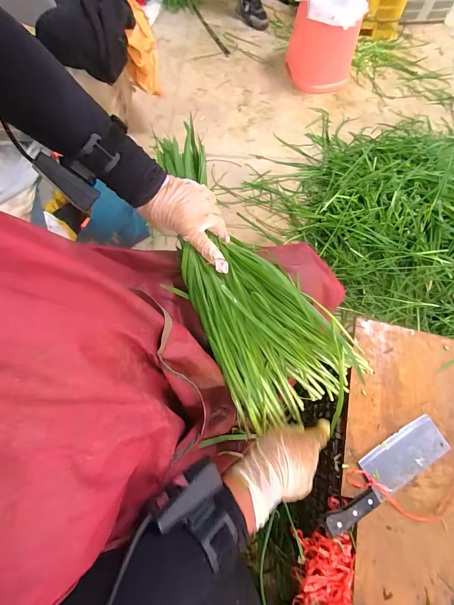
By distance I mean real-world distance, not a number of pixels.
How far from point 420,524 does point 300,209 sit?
0.914 metres

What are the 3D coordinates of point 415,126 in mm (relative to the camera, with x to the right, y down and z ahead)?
(876, -816, 1215)

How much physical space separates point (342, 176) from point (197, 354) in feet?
3.176

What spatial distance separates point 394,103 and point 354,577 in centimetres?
174.6

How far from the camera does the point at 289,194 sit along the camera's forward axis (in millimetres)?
1060

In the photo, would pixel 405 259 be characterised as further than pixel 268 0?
No

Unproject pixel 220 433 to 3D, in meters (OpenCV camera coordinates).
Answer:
(-0.006, 0.216, 0.474)

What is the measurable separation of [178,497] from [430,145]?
1.280 m

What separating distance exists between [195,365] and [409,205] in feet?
2.970

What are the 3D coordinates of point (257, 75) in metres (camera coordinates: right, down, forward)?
(0.158, -1.083, 1.309)

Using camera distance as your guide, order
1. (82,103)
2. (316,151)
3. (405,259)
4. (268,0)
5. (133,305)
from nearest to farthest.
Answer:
1. (133,305)
2. (82,103)
3. (405,259)
4. (316,151)
5. (268,0)

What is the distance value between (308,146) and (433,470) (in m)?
1.180

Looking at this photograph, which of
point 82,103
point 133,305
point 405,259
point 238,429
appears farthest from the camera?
point 405,259

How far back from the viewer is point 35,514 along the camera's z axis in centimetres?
17.9

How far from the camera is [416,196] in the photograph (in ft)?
2.839

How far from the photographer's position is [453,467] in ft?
1.591

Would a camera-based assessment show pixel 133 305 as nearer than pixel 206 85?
Yes

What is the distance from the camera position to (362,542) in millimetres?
451

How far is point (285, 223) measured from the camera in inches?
40.14

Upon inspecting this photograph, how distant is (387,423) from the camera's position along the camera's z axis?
51.5 centimetres

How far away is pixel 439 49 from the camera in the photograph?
4.558 feet

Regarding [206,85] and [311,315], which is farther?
[206,85]

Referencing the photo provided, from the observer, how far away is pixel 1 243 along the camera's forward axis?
7.42 inches
